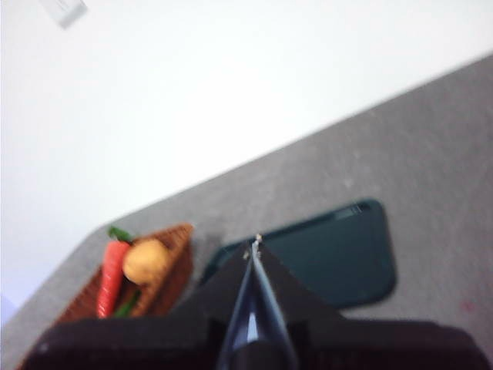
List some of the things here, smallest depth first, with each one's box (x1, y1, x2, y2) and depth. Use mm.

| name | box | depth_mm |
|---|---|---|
| dark green cutting board | [202, 200, 396, 308] | 403 |
| brown wicker basket | [55, 224, 193, 323] | 460 |
| green chili pepper | [113, 290, 141, 318] | 529 |
| yellow potato | [123, 239, 169, 285] | 529 |
| red chili pepper | [97, 240, 130, 318] | 562 |

